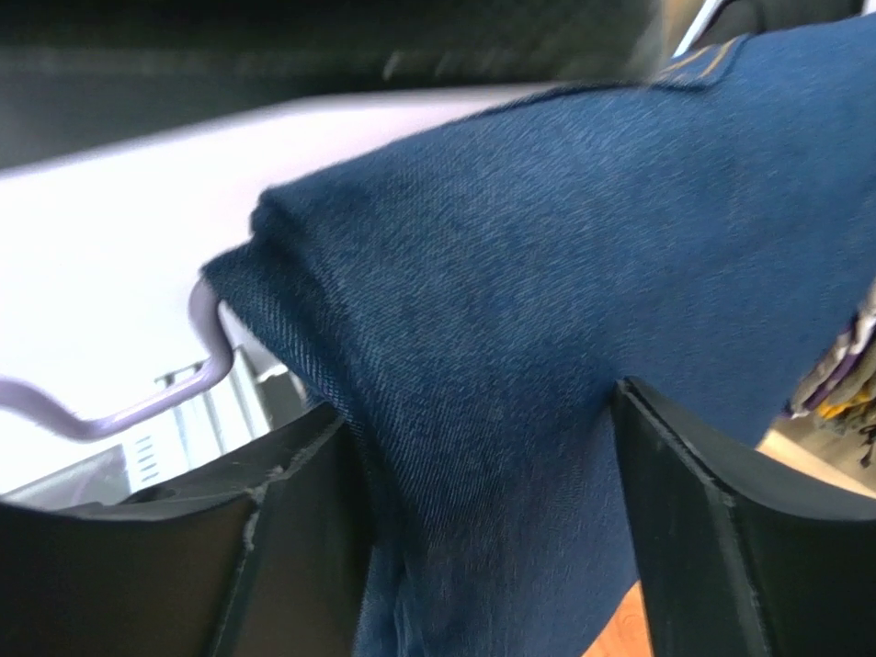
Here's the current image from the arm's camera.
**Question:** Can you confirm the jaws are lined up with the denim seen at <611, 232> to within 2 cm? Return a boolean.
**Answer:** false

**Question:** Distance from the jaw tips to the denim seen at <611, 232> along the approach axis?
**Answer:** ~18 mm

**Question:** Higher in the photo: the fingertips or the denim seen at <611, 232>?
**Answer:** the denim seen at <611, 232>

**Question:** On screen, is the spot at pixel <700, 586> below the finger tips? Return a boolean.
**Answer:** true

